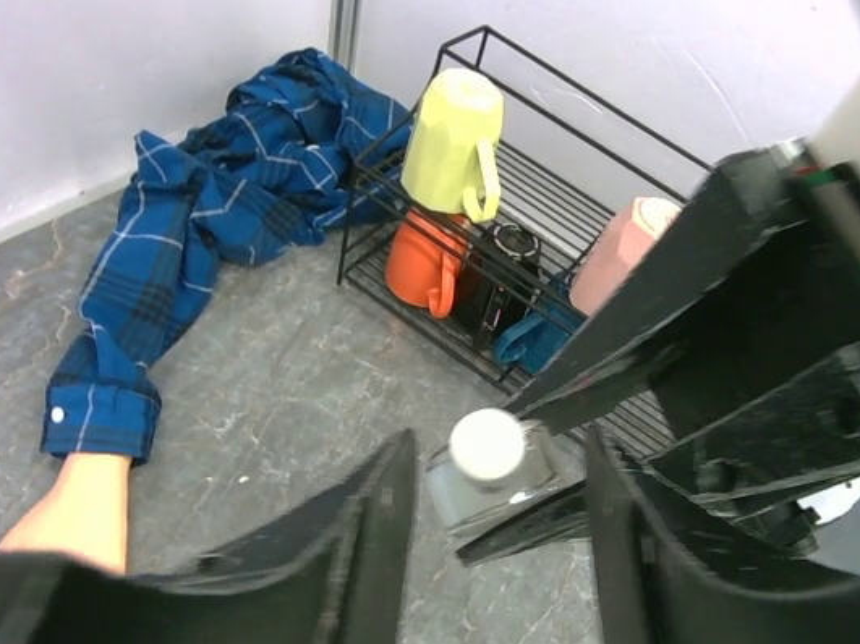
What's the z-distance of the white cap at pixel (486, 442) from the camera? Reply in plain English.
It's 5.2 inches away.

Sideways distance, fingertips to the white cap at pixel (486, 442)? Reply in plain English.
Around 0.1 inches to the left.

